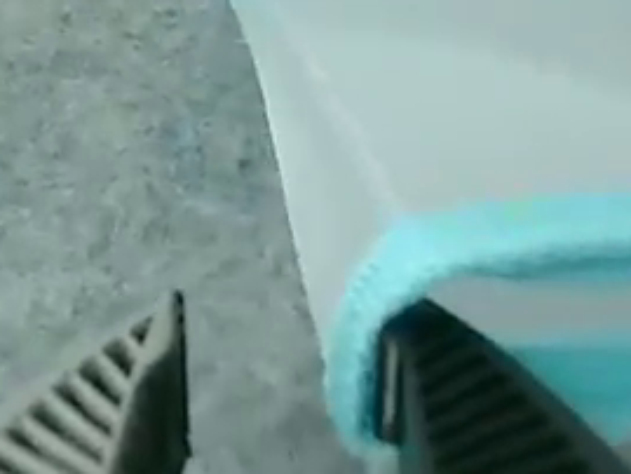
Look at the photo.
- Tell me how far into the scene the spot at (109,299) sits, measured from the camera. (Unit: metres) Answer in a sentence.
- The estimated depth of the spot at (109,299) from the camera is 0.27 metres.
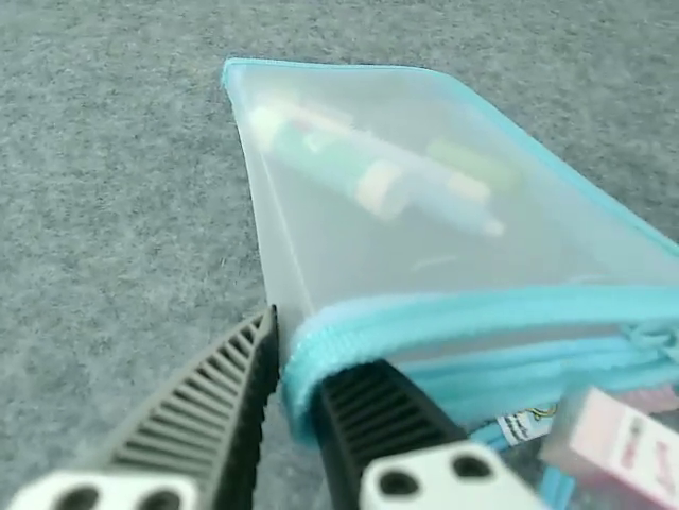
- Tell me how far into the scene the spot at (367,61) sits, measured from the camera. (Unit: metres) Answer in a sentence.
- The estimated depth of the spot at (367,61) from the camera is 0.29 metres.
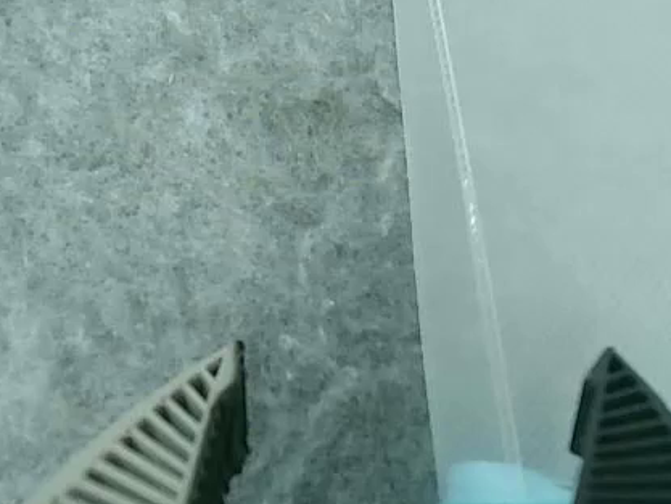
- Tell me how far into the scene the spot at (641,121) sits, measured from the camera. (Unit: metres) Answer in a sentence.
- The estimated depth of the spot at (641,121) from the camera is 0.20 metres.
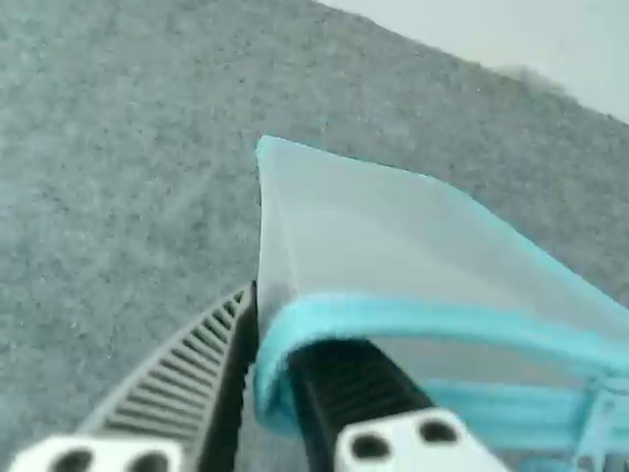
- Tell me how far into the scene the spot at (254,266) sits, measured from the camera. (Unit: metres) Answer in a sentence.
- The estimated depth of the spot at (254,266) from the camera is 0.25 metres.
